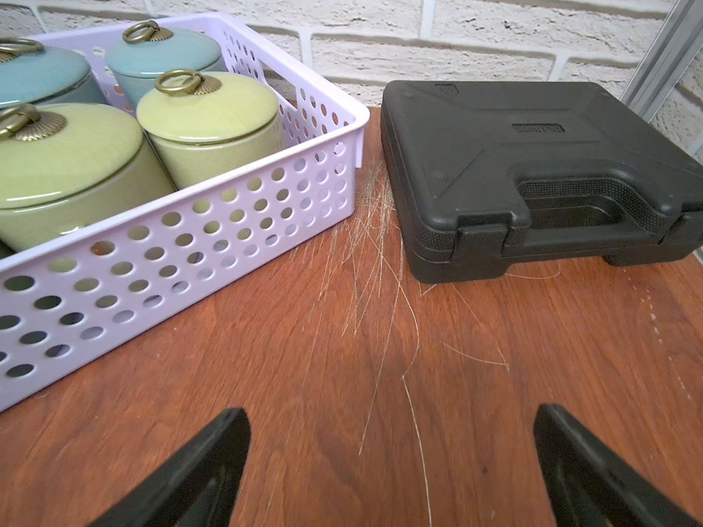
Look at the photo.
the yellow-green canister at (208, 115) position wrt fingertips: 11 centimeters to the left, then 8 centimeters up, then 13 centimeters forward
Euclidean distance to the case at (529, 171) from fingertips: 18 centimeters
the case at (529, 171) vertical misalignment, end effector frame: 4 centimeters up
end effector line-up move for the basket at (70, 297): 15 centimeters to the left, then 1 centimeter up
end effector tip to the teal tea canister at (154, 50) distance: 29 centimeters
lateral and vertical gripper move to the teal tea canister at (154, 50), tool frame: 18 centimeters to the left, then 11 centimeters up
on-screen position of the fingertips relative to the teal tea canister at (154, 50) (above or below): below
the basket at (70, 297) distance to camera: 14 centimeters
